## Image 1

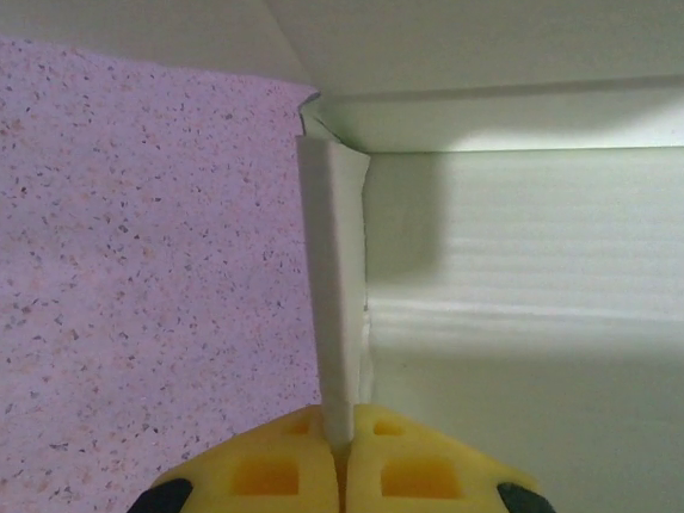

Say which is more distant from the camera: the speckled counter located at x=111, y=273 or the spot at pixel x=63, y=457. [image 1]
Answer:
The speckled counter located at x=111, y=273 sits farther back.
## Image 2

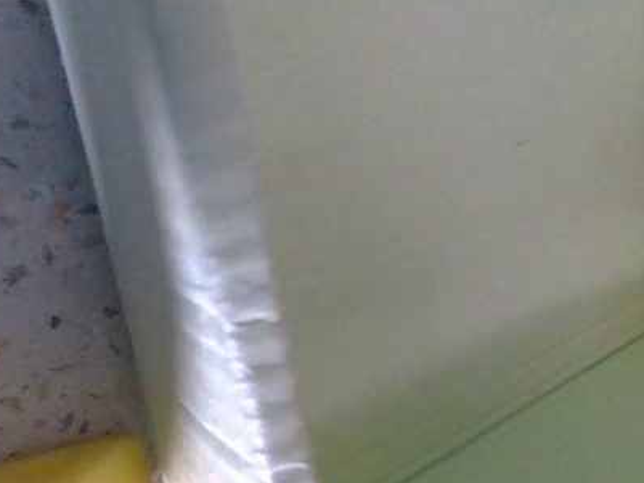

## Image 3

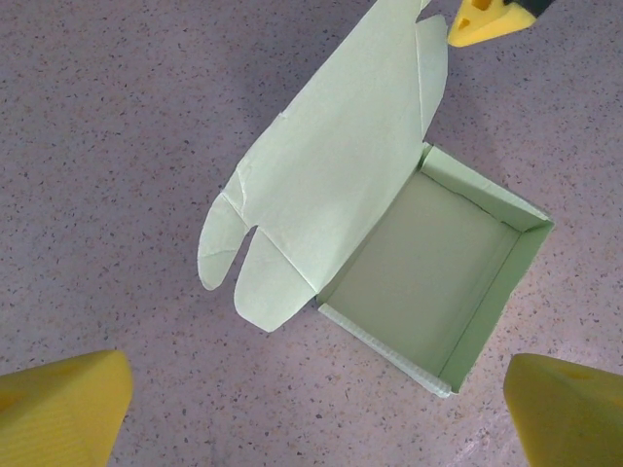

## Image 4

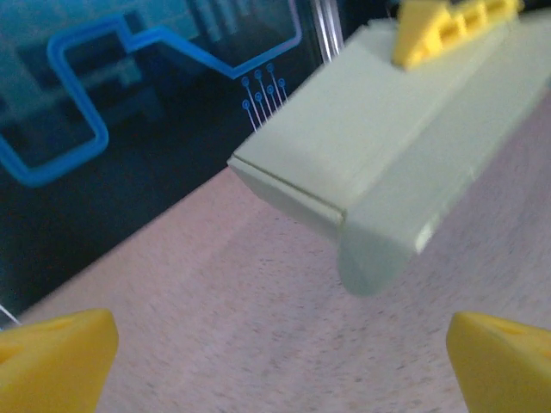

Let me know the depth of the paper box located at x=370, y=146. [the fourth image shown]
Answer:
Looks like 172 millimeters.
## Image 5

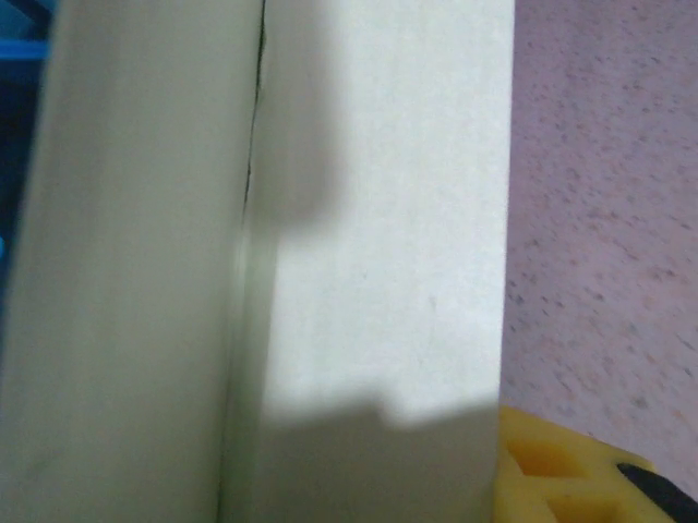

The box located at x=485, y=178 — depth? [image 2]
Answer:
It's roughly 121 millimeters from the lens.
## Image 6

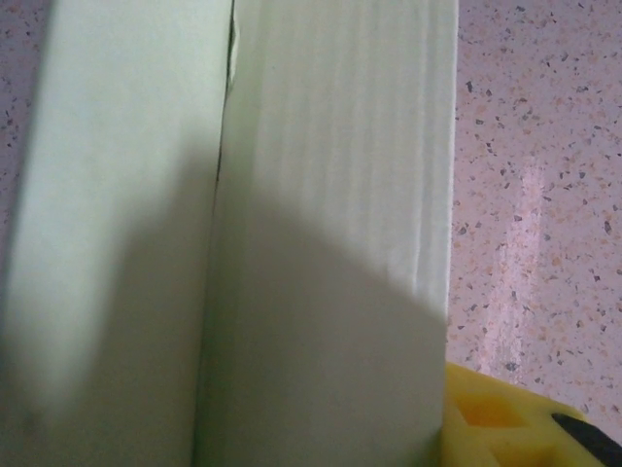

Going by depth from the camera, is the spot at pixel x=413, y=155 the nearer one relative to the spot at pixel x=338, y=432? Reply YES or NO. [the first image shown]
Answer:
NO
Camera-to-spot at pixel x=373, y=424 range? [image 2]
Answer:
About 117 millimeters.
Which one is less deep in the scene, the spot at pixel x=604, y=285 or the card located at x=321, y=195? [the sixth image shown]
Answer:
The closer one is the card located at x=321, y=195.
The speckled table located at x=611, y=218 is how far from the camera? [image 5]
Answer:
Roughly 196 millimeters.
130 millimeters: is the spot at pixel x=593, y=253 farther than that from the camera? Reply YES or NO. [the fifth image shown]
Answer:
YES
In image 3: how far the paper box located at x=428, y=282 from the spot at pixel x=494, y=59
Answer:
That's roughly 225 millimeters.
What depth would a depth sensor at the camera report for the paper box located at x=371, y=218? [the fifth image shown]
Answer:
The camera is 58 millimeters from the paper box located at x=371, y=218.
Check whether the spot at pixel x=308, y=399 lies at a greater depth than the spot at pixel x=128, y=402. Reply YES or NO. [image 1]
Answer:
YES
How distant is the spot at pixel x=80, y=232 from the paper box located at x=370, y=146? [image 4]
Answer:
They're about 475 millimeters apart.
